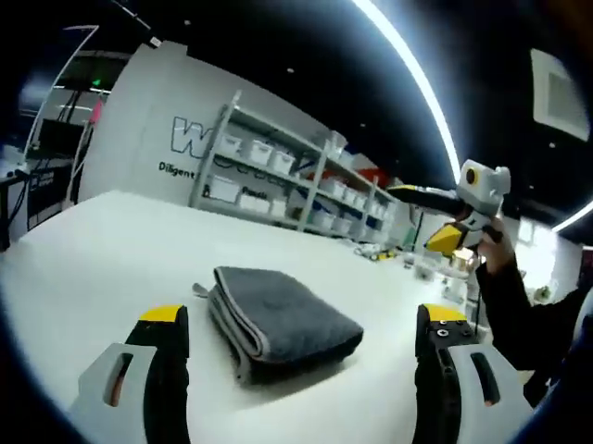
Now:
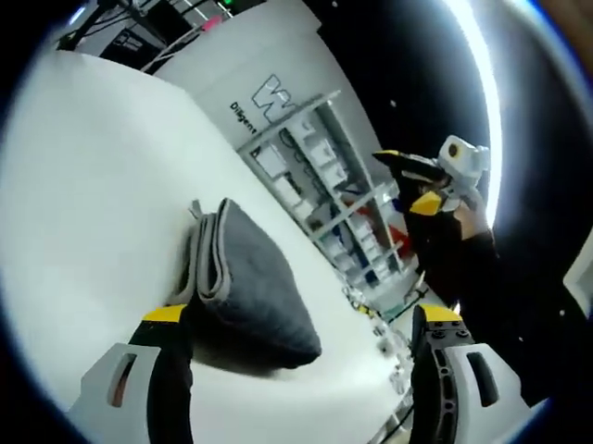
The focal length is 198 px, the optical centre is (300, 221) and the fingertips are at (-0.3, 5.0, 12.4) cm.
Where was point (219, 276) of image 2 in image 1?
[255, 336]
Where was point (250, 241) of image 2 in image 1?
[256, 288]
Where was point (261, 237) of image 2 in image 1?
[260, 274]
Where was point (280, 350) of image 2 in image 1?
[328, 351]
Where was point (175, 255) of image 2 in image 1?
[214, 337]
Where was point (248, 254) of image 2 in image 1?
[262, 300]
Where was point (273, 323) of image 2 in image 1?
[311, 341]
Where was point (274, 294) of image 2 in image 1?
[300, 317]
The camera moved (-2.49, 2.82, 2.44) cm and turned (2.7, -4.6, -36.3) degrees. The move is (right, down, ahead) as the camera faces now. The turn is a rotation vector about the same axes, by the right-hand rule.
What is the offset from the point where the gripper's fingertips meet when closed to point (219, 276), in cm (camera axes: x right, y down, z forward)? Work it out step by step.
Same point in image 1: (255, 336)
Lens distortion: too large to triangulate
Depth by eye ≈ 13.5 cm
Right of the camera ≈ -6.0 cm
Down from the camera ≈ 4.1 cm
Offset = (right, down, depth) - fingertips = (-6.0, 4.1, 13.5) - (-0.3, 5.0, 12.4) = (-5.7, -0.9, 1.1) cm
Between the fingers? no
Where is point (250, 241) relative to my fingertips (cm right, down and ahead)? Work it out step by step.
Same point in image 1: (256, 288)
Lens distortion: too large to triangulate
Depth by eye ≈ 21.2 cm
Right of the camera = (x - centre x) · depth / focal length = (250 - 300) · 21.2 / 198 = -5.4 cm
Down from the camera = (y - centre y) · depth / focal length = (241 - 221) · 21.2 / 198 = 2.1 cm
Offset = (right, down, depth) - fingertips = (-5.4, 2.1, 21.2) - (-0.3, 5.0, 12.4) = (-5.1, -2.9, 8.8) cm
Between the fingers? no
